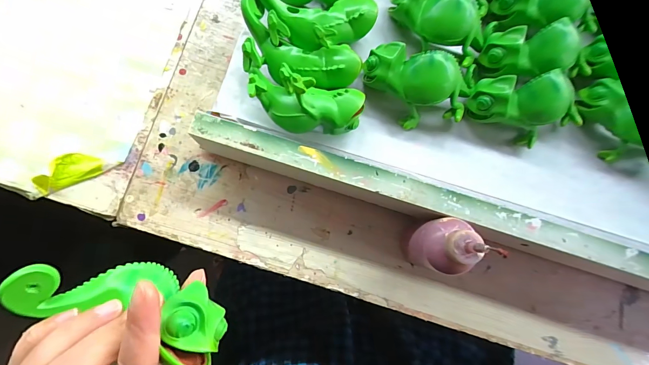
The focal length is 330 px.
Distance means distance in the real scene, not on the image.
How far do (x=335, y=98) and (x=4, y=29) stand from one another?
0.988 ft

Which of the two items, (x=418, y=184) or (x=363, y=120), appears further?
(x=363, y=120)

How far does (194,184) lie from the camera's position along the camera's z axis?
0.908 feet

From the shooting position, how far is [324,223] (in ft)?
0.909

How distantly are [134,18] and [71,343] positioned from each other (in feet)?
0.904

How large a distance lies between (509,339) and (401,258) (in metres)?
0.111

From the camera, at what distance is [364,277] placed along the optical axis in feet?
0.899

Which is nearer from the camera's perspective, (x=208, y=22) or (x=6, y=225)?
(x=208, y=22)

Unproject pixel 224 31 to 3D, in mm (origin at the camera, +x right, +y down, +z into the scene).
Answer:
(-89, -136, 298)

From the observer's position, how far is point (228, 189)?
0.910 ft

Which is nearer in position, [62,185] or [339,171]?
[339,171]

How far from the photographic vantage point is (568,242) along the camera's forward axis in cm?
23.0

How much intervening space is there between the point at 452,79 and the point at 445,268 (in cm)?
14.4

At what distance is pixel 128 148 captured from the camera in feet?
0.912

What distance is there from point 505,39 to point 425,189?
146 millimetres

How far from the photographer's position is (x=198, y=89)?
0.951 feet

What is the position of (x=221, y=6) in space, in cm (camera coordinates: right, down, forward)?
(-9.3, -16.0, 30.1)

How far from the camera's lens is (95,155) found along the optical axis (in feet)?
0.893

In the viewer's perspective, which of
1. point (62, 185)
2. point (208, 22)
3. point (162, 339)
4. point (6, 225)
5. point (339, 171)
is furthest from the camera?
point (6, 225)

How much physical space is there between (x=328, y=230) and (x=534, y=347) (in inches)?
7.62

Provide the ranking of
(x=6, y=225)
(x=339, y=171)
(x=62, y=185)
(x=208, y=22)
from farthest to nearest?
(x=6, y=225)
(x=208, y=22)
(x=62, y=185)
(x=339, y=171)

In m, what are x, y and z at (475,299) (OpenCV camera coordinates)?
(0.126, 0.098, 0.277)

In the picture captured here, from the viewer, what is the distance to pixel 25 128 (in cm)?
27.7
